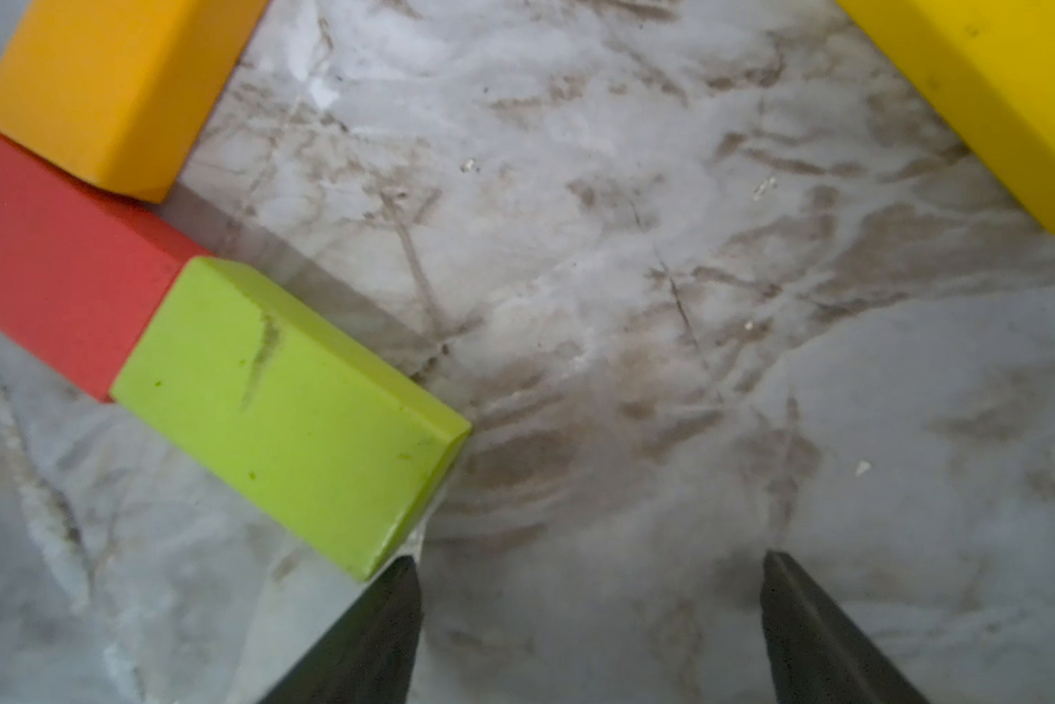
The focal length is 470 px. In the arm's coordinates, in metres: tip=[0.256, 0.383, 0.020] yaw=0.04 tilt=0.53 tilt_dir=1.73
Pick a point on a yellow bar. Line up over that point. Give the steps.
Yellow bar: at (995, 52)
Where the gripper would land: (597, 573)
Offset right in the image ≈ 0.074 m
Offset up in the image ≈ 0.095 m
Image right, in the arm's axes = (cos(yaw), sin(yaw)) = (cos(0.04), sin(0.04)) = (0.999, 0.040)
Image up, in the arm's axes = (-sin(yaw), cos(yaw)) = (-0.040, 0.999)
Move = offset right × image right + offset up × image up = 0.074 × (0.999, 0.040) + 0.095 × (-0.040, 0.999) = (0.070, 0.098) m
Target = tip + move = (0.256, 0.383) + (0.070, 0.098) = (0.326, 0.481) m
Length of the move = √(0.070² + 0.098²) = 0.120 m
Already lined up (within 0.02 m)? 0.120 ≥ 0.02, so no
